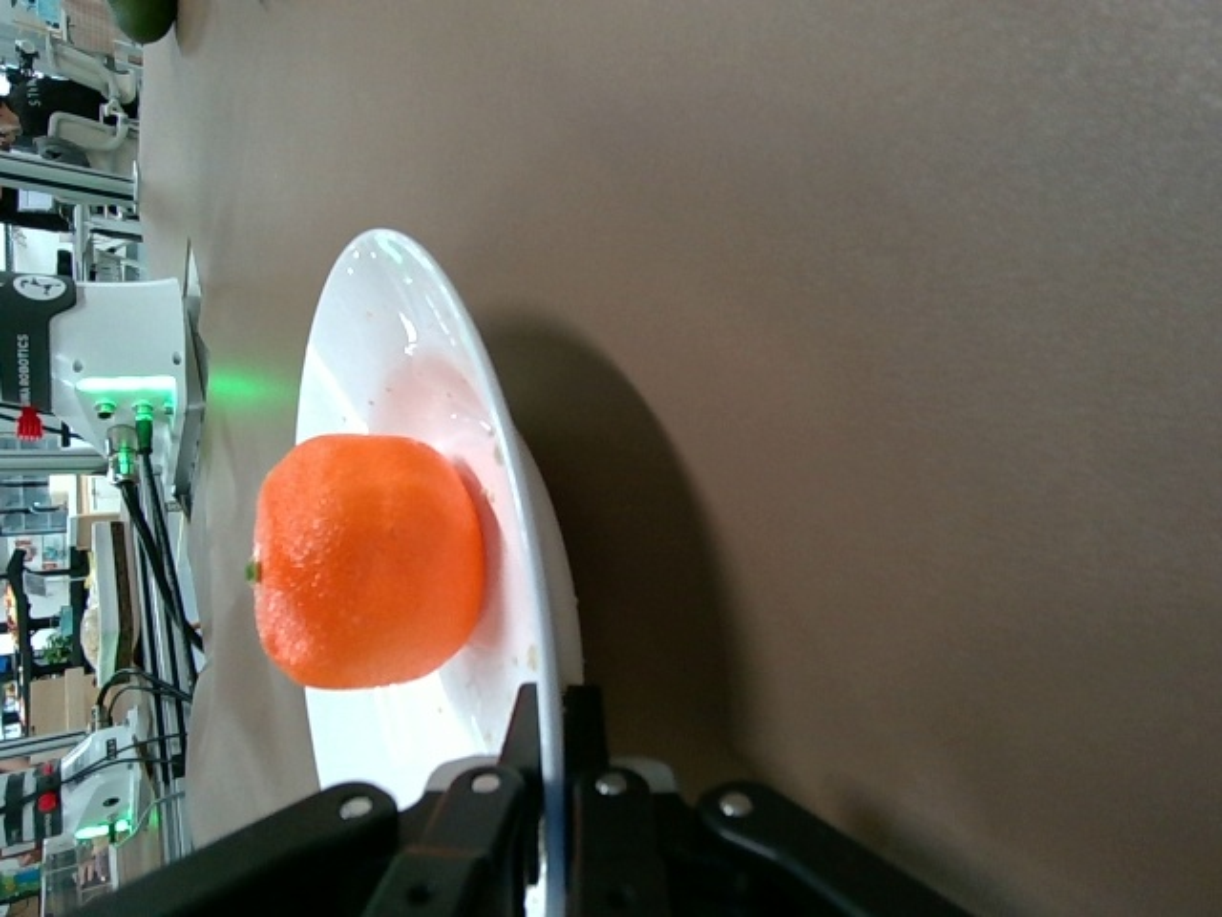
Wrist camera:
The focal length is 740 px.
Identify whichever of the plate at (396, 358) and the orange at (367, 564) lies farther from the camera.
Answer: the plate
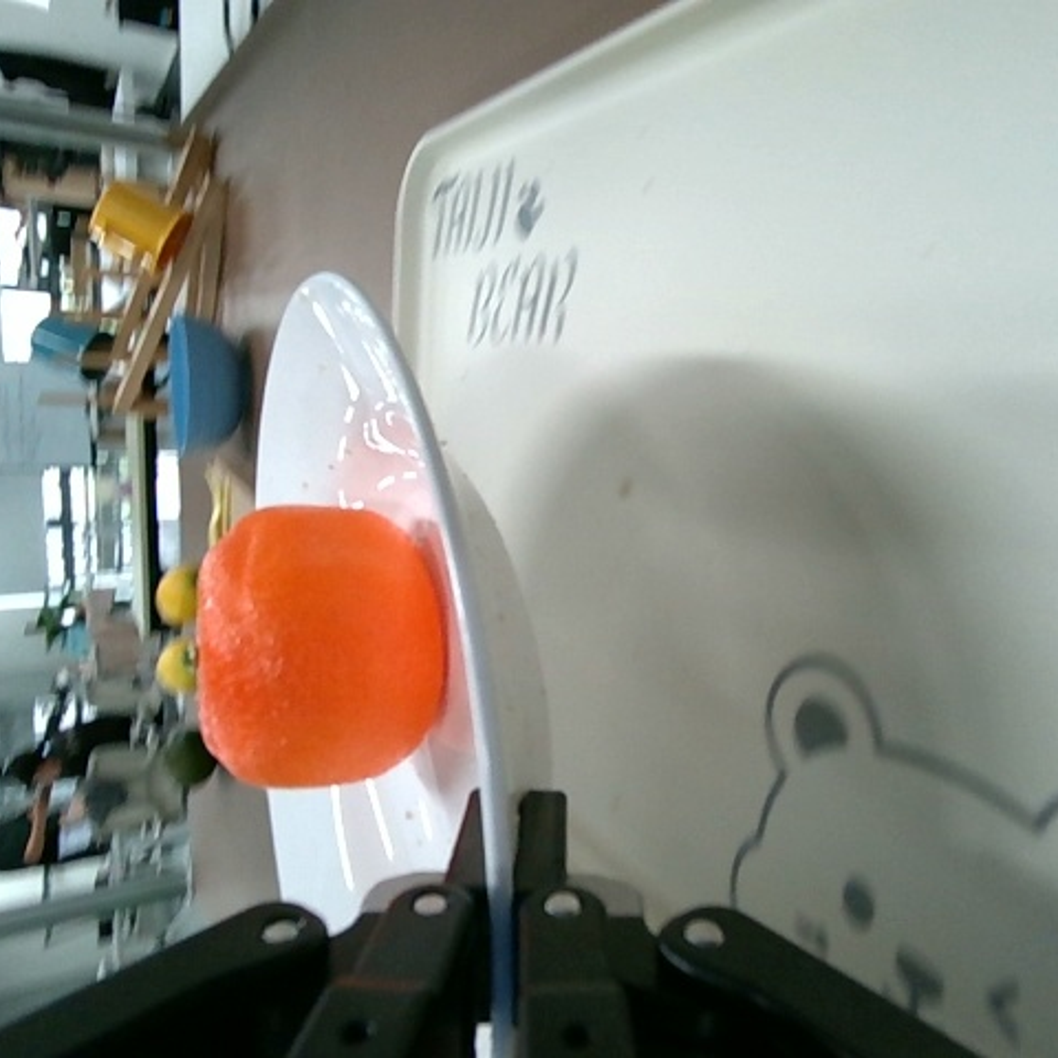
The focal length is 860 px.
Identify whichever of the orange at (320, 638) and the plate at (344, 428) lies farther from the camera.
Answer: the plate
